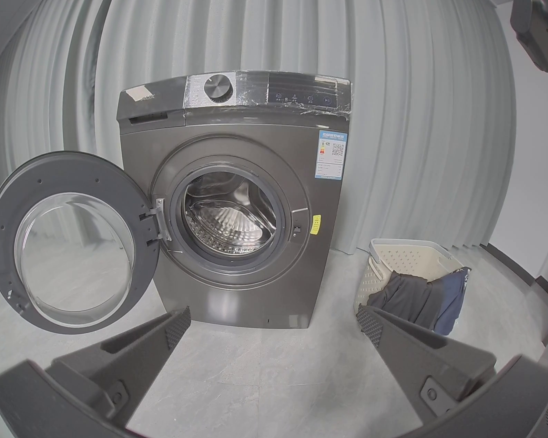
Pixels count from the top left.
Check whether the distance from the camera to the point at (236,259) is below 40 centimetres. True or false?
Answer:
False
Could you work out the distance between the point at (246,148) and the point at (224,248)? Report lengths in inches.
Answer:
14.3
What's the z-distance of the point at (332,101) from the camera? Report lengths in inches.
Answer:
13.1
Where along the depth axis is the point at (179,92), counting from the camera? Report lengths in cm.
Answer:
32.4
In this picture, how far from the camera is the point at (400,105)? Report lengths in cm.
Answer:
78.6
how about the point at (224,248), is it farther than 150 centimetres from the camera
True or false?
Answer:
False
